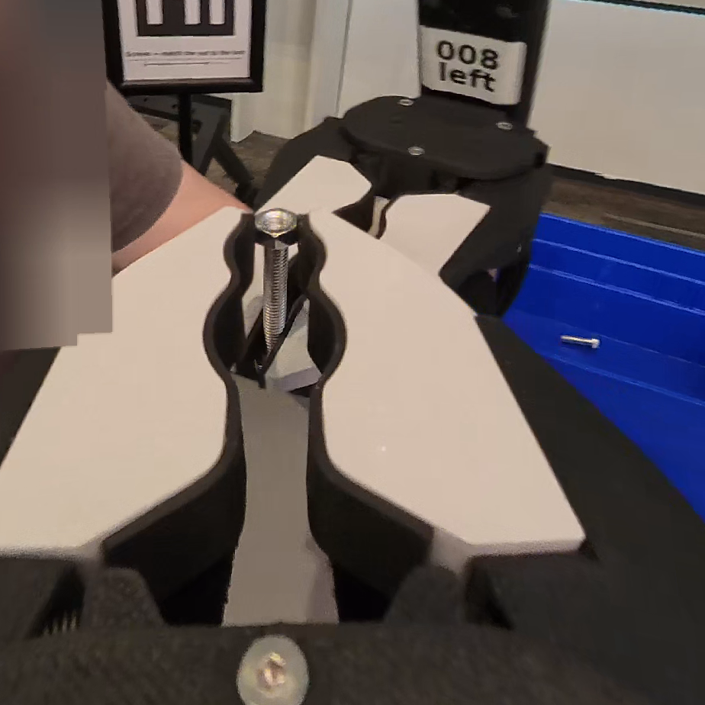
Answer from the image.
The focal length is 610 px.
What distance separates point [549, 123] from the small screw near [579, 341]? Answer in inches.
97.7 inches
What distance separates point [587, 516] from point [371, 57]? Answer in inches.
119.2 inches
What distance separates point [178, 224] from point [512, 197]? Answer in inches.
12.9 inches
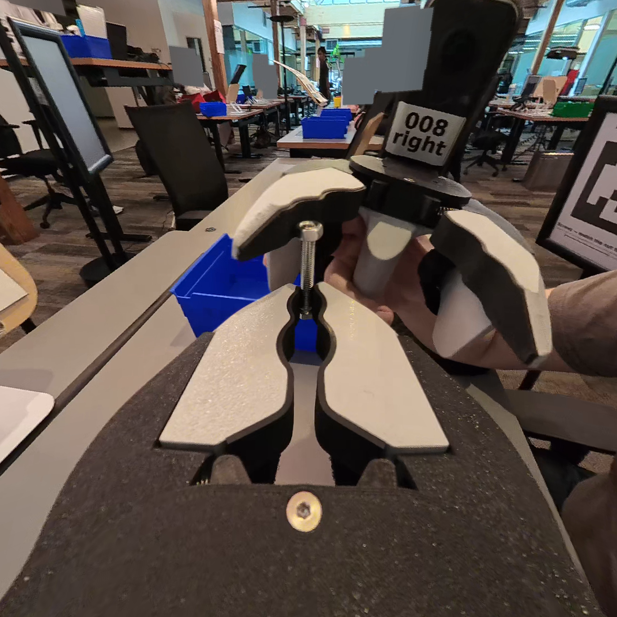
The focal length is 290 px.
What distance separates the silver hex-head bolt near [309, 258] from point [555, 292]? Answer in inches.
14.5 inches
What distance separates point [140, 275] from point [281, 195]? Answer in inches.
25.9 inches
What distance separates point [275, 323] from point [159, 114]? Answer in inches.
60.9 inches
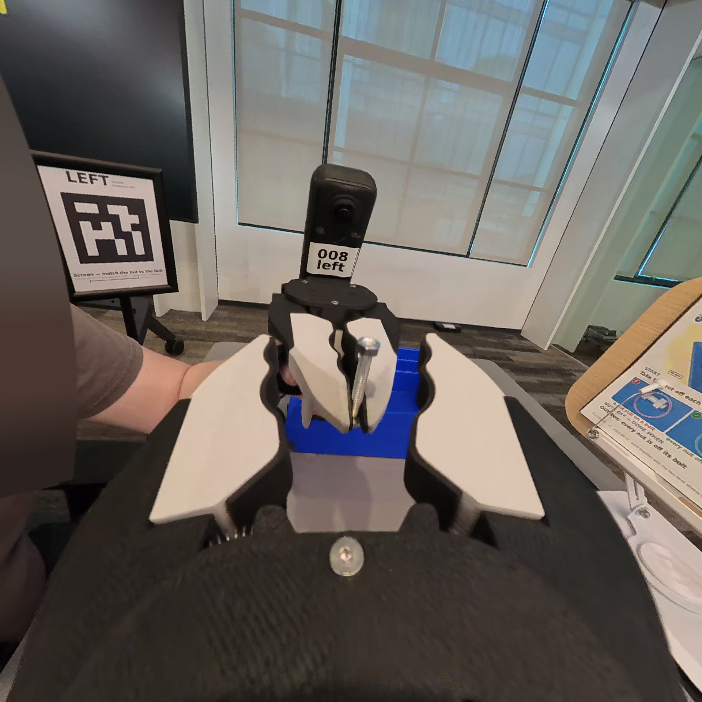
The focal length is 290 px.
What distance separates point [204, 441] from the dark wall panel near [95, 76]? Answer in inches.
61.0 inches
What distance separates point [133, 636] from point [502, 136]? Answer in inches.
138.5 inches
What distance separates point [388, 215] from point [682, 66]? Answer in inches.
89.9 inches
